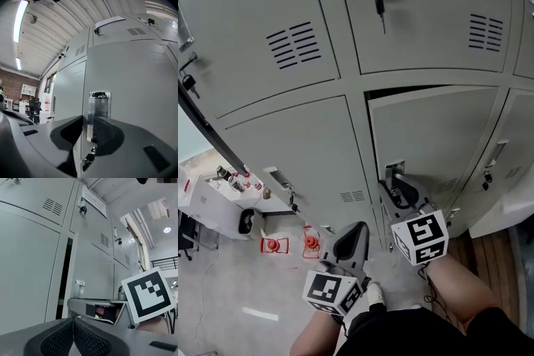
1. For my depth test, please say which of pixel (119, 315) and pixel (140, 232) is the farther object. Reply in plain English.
In this photo, of pixel (119, 315) and pixel (140, 232), the more distant one is pixel (140, 232).
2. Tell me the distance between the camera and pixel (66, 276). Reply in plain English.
The scene depth at pixel (66, 276) is 24.7 cm.
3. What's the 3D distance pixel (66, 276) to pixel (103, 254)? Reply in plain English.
A string stretched from pixel (66, 276) to pixel (103, 254) would measure 22.6 cm.
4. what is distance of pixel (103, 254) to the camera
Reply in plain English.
Pixel (103, 254) is at a depth of 41.0 cm.
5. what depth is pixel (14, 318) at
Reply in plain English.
The estimated depth of pixel (14, 318) from the camera is 12.3 cm.
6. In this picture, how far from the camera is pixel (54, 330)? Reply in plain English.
From the lens, pixel (54, 330) is about 6.5 cm away.
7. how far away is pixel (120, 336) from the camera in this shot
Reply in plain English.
The estimated depth of pixel (120, 336) from the camera is 6.3 cm.
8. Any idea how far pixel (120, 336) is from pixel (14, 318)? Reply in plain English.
The estimated distance from pixel (14, 318) to pixel (120, 336) is 20.6 cm.
